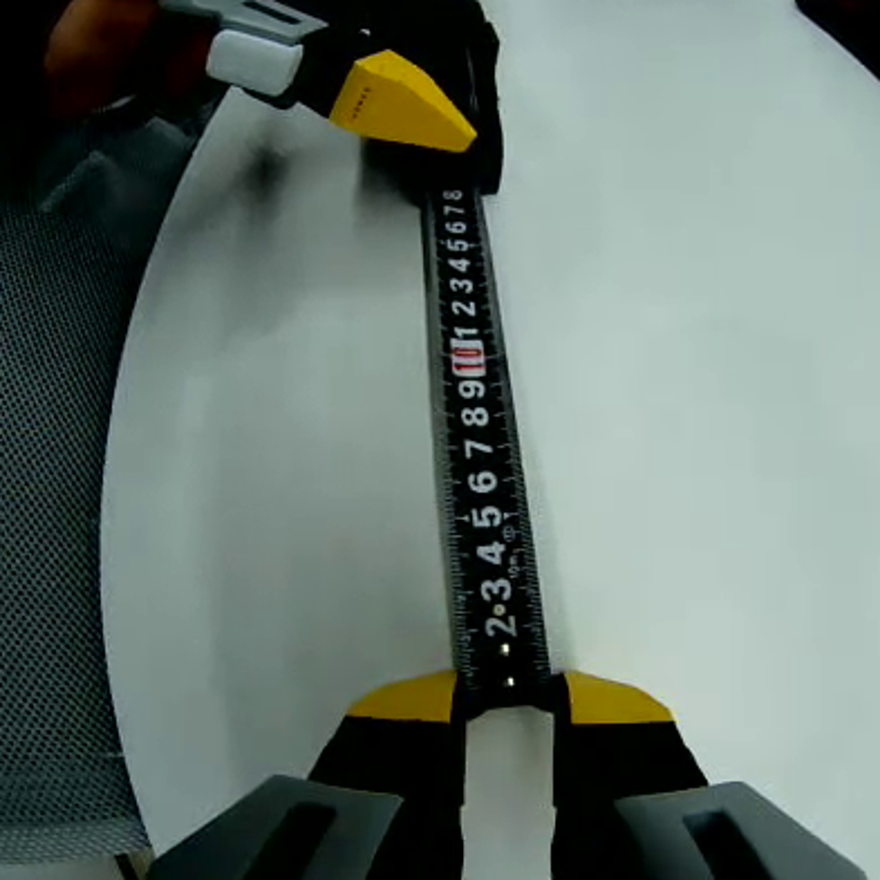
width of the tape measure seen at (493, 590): 22 millimetres
